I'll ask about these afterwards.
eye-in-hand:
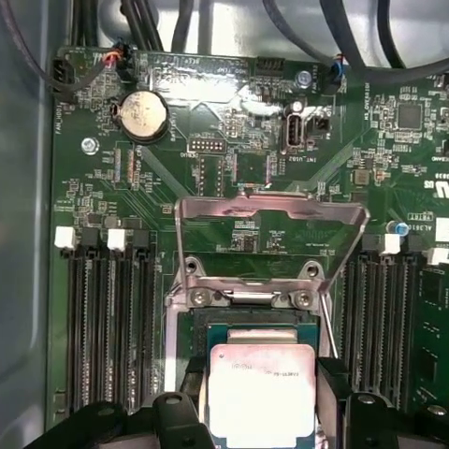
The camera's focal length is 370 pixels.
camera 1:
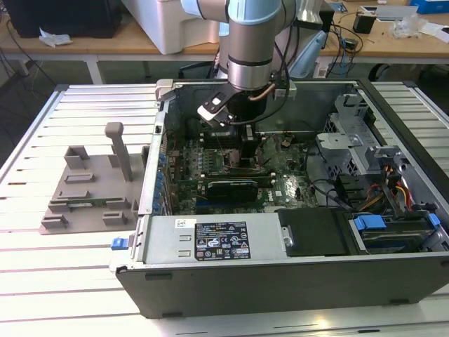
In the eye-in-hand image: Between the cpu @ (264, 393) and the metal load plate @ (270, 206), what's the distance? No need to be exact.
8 cm
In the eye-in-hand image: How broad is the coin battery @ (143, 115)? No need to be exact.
2 cm
